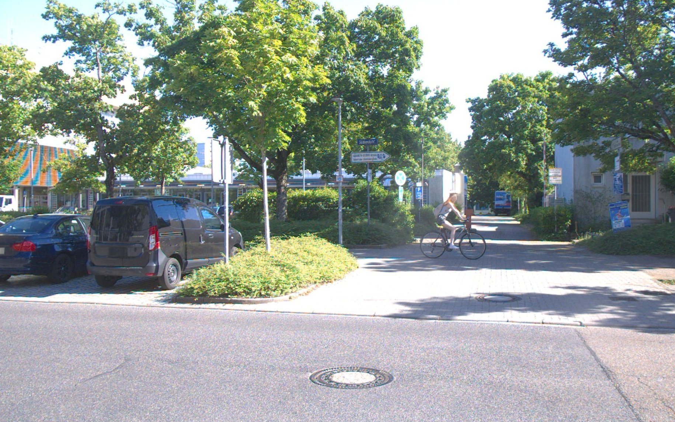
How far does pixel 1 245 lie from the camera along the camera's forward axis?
40.9 feet

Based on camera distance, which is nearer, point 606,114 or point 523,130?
point 606,114

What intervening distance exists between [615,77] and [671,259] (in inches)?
395

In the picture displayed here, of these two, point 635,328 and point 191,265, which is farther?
point 191,265

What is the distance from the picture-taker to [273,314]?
9367mm

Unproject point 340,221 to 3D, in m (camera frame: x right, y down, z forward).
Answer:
(0.09, 0.31, 19.01)

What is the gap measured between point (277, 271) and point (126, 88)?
15903 millimetres

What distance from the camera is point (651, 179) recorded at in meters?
27.1

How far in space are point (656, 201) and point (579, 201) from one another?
411cm

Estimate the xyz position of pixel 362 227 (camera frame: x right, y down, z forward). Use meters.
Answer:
(0.84, 0.53, 19.52)

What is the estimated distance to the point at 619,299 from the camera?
33.0 ft

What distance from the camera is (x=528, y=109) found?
47210 millimetres

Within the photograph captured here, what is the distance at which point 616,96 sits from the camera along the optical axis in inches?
742

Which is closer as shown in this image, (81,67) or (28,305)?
(28,305)

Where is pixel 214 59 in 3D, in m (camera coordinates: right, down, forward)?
(-2.47, -2.89, 11.91)

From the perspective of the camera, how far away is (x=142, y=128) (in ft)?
82.5

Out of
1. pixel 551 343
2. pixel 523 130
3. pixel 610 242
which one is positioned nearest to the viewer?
pixel 551 343

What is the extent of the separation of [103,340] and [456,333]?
14.5 ft

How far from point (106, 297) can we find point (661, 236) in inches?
587

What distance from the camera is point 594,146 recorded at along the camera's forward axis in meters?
22.6

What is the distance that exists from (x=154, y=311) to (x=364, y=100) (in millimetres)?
13528

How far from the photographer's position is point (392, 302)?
10.2 metres

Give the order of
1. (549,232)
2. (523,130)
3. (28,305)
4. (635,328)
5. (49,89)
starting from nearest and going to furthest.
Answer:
(635,328) → (28,305) → (49,89) → (549,232) → (523,130)
